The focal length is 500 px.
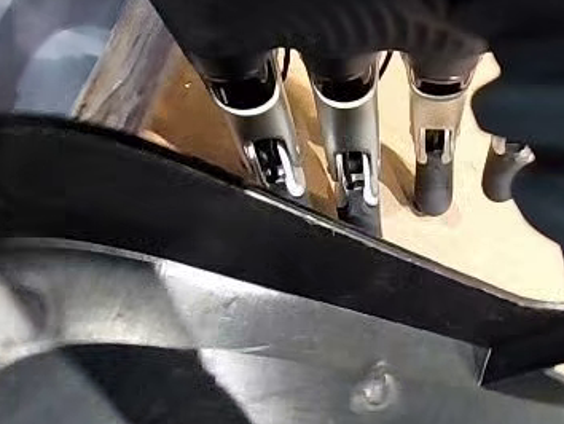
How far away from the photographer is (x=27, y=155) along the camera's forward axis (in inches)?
4.64

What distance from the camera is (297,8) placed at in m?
0.08

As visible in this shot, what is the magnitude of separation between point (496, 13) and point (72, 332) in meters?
0.11

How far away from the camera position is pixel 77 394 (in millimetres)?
123

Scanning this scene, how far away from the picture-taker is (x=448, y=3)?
0.06 m

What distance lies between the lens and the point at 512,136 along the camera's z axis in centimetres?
6.1

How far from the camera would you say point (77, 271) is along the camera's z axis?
5.19 inches

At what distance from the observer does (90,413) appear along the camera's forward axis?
122mm

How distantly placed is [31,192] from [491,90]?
10.2cm

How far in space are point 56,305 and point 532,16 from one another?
0.384 ft

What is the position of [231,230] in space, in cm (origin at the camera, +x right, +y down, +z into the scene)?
(-1.2, 0.5, 13.1)

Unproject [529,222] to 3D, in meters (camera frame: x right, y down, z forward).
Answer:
(0.032, 0.001, 0.062)

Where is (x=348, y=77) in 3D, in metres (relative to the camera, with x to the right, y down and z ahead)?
(0.017, -0.033, 0.129)

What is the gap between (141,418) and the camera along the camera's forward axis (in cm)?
12.4

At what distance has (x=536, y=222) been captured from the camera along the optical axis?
6.0cm
